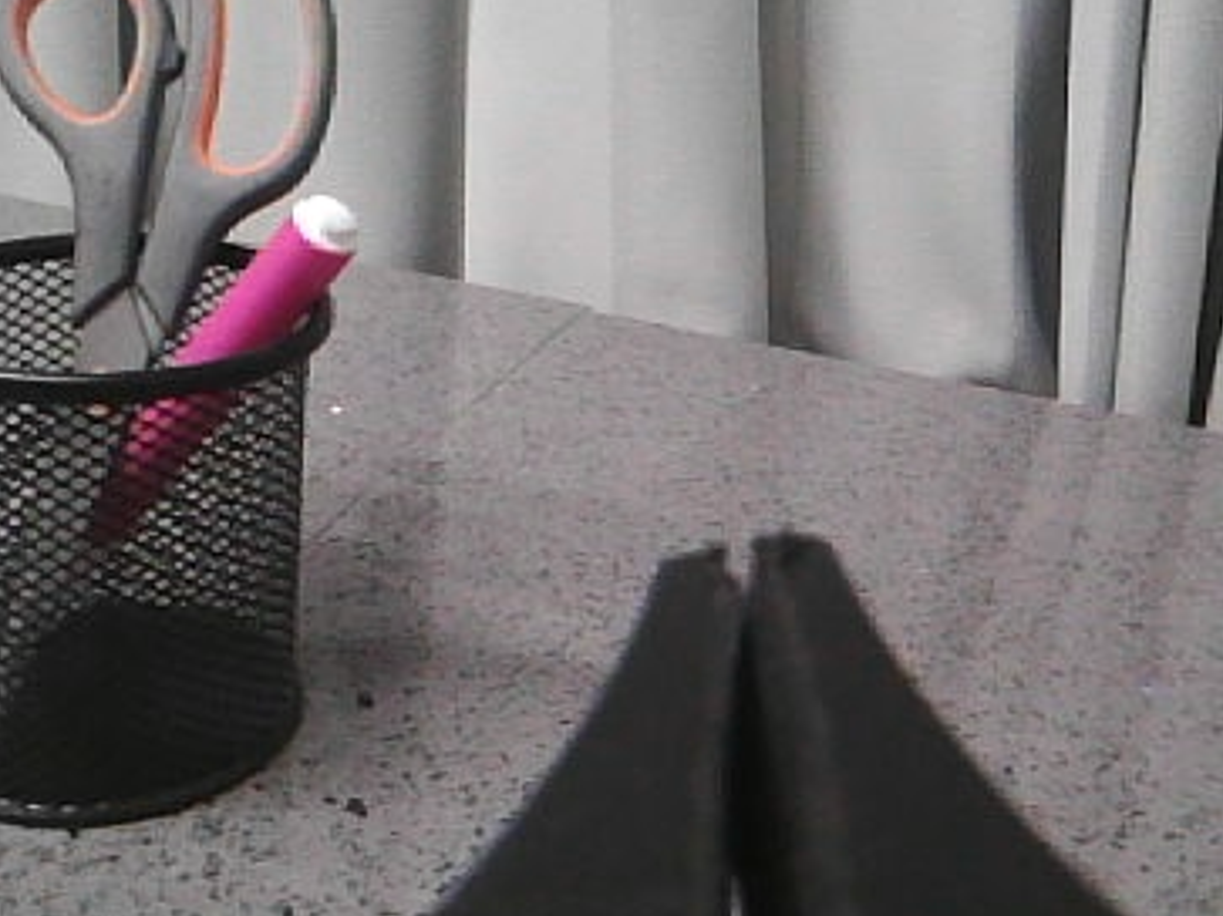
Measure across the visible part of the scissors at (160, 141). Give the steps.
True size ≈ 6.2 cm
Opposite edges: (68, 167), (331, 94)
Size in the image = √((331 − 68)² + (167 − 94)²) = 273 px
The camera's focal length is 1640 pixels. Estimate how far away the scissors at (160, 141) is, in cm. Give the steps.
Distance = focal length × true size / size in the image = 1640 × 6.2 / 273 = 37.2 cm
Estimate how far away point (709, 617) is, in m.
0.099
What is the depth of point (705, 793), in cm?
8.1
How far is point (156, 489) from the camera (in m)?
0.321
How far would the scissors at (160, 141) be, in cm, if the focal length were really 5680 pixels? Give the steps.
Distance = focal length × true size / size in the image = 5680 × 6.2 / 273 = 129.0 cm
